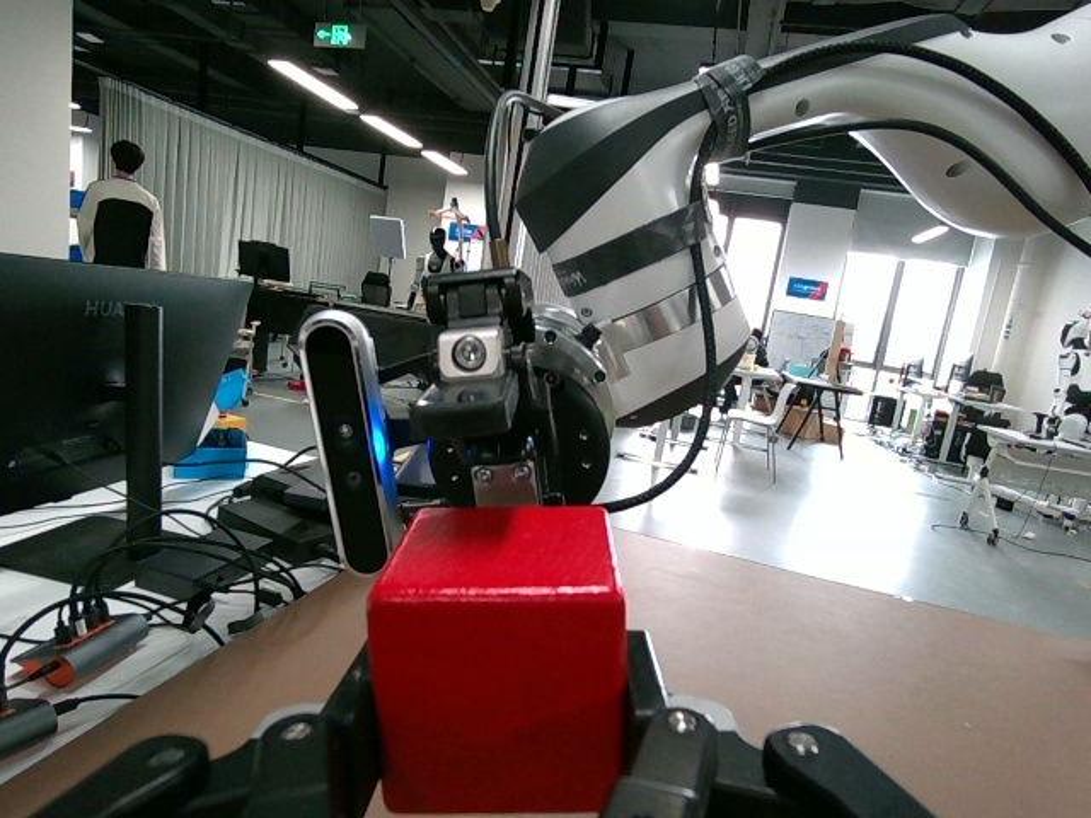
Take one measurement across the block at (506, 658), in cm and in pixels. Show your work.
True size ≈ 4.9 cm
Edges: (369, 660), (626, 657)
Size in pixels = √((626 - 369)² + (660 - 657)²) = 257 px
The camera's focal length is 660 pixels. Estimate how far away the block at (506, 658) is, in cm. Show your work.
Depth = focal length × true size / size in pixels = 660 × 4.9 / 257 = 12.6 cm
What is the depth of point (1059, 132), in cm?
33.6
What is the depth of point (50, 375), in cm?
76.5
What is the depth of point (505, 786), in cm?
13.1
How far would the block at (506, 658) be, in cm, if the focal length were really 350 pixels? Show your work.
Depth = focal length × true size / size in pixels = 350 × 4.9 / 257 = 6.7 cm
